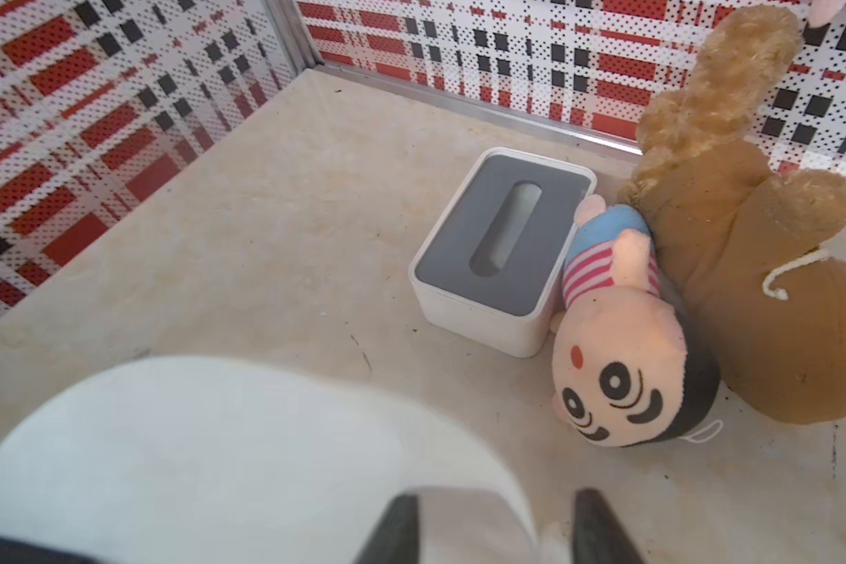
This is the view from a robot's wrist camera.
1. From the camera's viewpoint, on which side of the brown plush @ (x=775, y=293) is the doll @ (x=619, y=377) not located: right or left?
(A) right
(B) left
(A) right
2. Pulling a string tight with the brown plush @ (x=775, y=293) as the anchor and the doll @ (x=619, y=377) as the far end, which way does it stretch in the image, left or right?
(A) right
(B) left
(B) left
